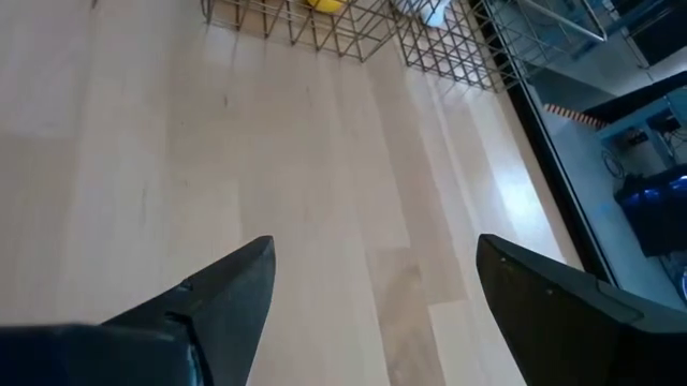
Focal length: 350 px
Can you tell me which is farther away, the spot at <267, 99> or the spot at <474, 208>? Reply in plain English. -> Of the two, the spot at <267, 99> and the spot at <474, 208>, the farther is the spot at <474, 208>.
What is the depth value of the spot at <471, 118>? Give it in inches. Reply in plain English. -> The spot at <471, 118> has a depth from the camera of 16.6 in.
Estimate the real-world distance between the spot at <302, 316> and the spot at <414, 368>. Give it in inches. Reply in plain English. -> The Euclidean distance from the spot at <302, 316> to the spot at <414, 368> measures 3.6 in.
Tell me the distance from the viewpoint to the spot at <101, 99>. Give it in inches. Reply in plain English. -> Along the camera's viewing axis, the spot at <101, 99> is 9.0 in out.
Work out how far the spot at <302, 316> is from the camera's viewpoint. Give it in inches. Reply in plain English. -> The photo places the spot at <302, 316> at a depth of 9.0 in.
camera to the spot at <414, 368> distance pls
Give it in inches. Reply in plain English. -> The camera's distance to the spot at <414, 368> comes out to 9.8 in.
